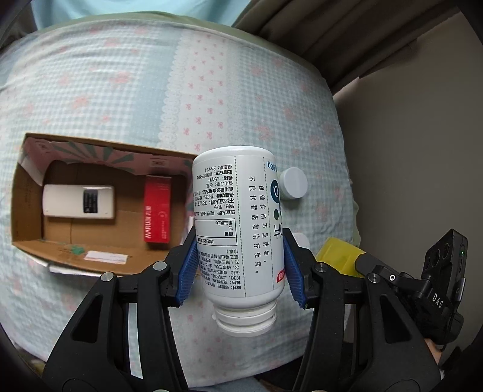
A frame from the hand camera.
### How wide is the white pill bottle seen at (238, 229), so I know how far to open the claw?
~4.5 centimetres

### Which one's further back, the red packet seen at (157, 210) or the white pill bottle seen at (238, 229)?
the red packet

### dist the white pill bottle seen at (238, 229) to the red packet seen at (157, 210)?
~22.0 centimetres

